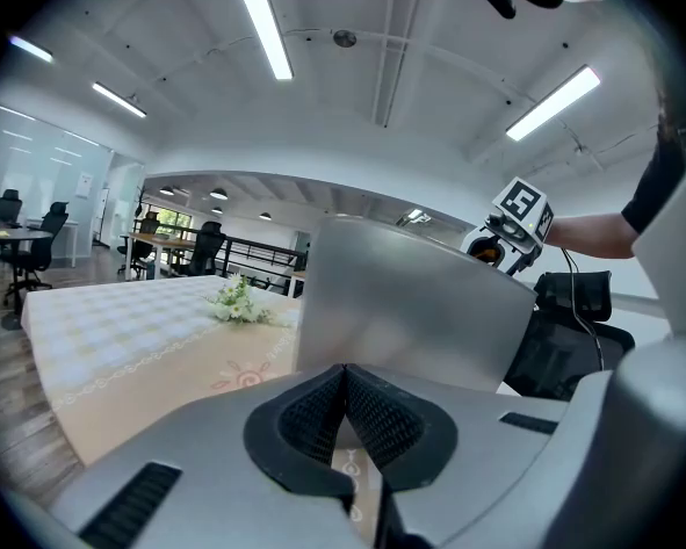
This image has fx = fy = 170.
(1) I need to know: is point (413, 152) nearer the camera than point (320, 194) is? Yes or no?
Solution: Yes
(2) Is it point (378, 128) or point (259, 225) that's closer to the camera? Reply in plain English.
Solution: Comparing point (378, 128) with point (259, 225), the nearer to the camera is point (378, 128).
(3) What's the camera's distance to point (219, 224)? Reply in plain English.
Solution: The camera is separated from point (219, 224) by 239 centimetres.
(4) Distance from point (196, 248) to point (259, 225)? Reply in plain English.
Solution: A straight line from point (259, 225) to point (196, 248) would be 272 centimetres long.
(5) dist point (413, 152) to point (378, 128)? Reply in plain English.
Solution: In the real scene, point (413, 152) and point (378, 128) are separated by 75 centimetres, point to point.
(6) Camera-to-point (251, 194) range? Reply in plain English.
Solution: The camera is separated from point (251, 194) by 462 centimetres.
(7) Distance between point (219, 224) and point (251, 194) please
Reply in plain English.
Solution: Point (219, 224) and point (251, 194) sit about 284 centimetres from each other.
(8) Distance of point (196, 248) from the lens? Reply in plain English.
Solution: The camera's distance to point (196, 248) comes out to 218 centimetres.
